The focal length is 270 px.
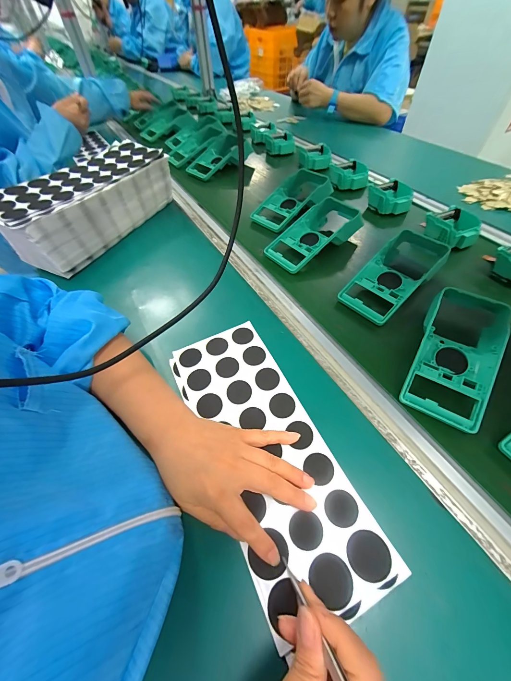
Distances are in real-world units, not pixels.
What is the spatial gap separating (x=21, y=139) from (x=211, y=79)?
0.959 meters

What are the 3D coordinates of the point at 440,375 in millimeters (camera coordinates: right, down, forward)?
(218, 41, 318)

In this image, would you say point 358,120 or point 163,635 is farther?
point 358,120

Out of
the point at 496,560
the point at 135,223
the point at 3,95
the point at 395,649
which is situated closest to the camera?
the point at 395,649

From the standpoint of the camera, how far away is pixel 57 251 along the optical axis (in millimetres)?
431

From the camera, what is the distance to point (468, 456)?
282 millimetres

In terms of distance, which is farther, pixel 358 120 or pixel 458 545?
pixel 358 120

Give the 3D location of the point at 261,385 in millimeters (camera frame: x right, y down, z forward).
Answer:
(7, 54, 327)

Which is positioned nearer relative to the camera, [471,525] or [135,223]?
[471,525]

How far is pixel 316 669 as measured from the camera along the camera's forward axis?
0.158m

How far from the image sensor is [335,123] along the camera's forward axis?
3.129ft

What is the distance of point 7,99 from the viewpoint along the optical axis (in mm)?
634

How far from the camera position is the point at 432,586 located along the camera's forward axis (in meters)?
0.220

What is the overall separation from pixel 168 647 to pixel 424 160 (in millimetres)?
1118

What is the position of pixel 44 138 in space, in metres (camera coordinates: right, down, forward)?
(-0.466, -0.448, 0.595)

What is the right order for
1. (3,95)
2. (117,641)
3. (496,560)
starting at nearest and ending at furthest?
(117,641) < (496,560) < (3,95)

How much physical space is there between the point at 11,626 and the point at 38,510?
0.056 meters

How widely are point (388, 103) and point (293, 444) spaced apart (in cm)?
114.6

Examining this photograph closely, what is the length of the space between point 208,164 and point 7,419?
75.6 centimetres

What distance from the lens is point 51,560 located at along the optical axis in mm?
161

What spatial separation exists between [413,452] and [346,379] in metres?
0.100

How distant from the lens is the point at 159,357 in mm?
357

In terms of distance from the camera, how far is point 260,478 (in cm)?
23.8
